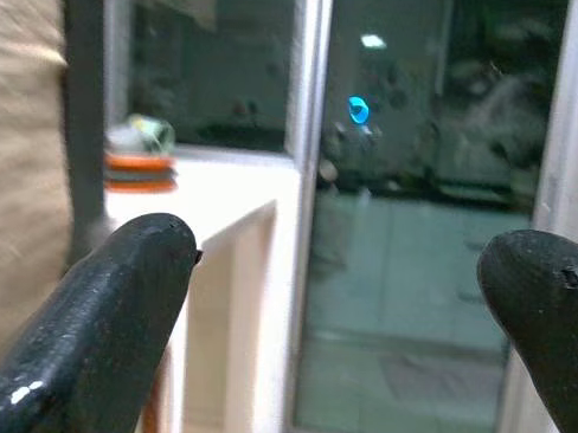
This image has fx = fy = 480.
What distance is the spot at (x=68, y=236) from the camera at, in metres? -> Approximately 0.453 metres
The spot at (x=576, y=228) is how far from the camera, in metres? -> Approximately 0.905 metres
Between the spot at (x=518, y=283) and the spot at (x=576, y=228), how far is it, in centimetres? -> Approximately 96.8 centimetres
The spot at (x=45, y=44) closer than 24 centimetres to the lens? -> No
